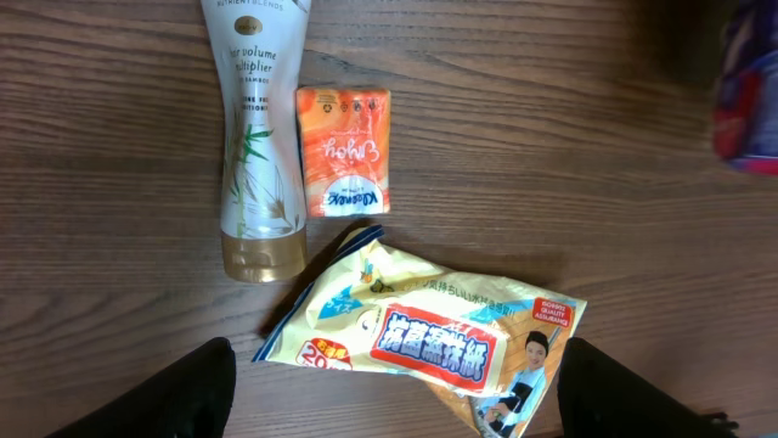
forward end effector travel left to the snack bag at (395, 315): 14.4 centimeters
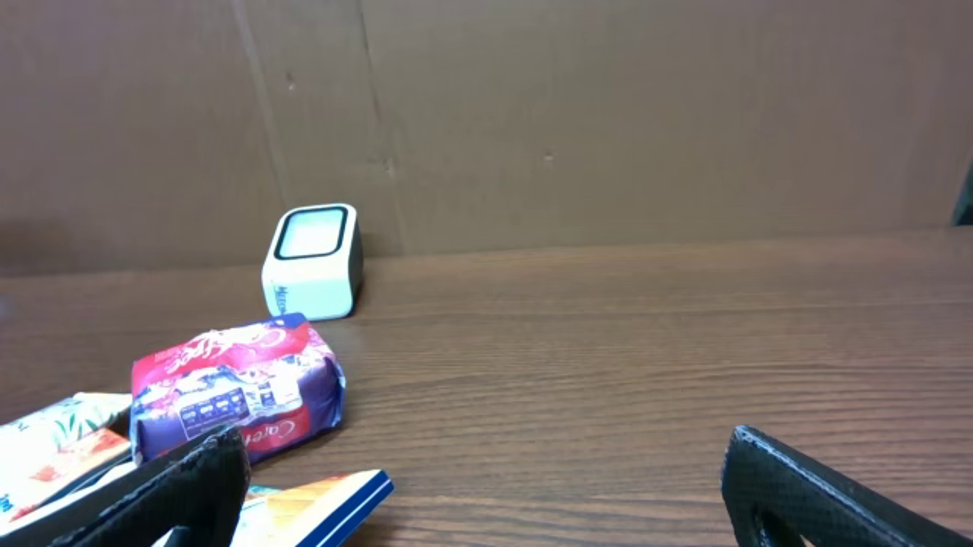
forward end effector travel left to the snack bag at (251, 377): 19.2 centimeters
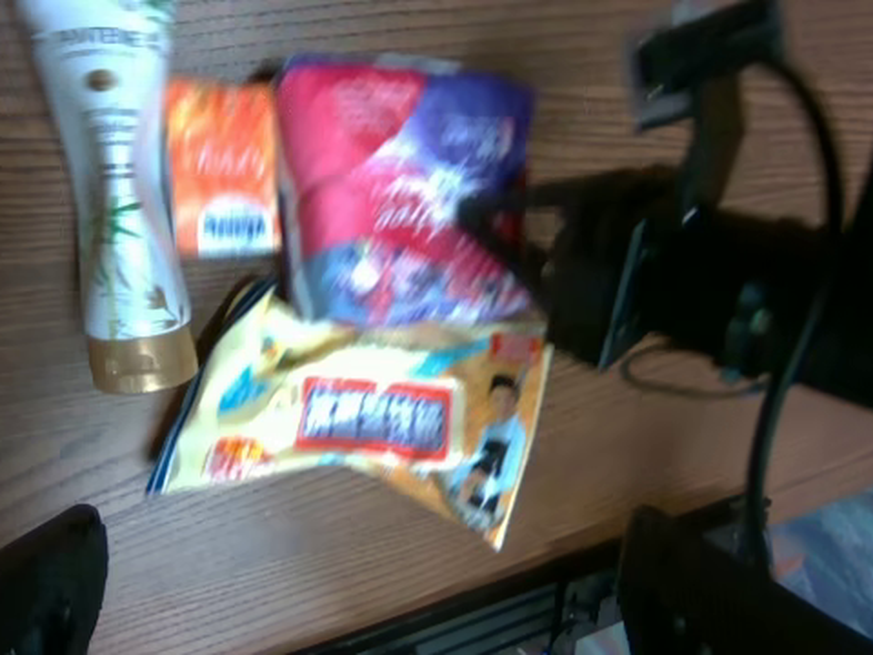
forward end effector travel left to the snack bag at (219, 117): 20.2 centimeters
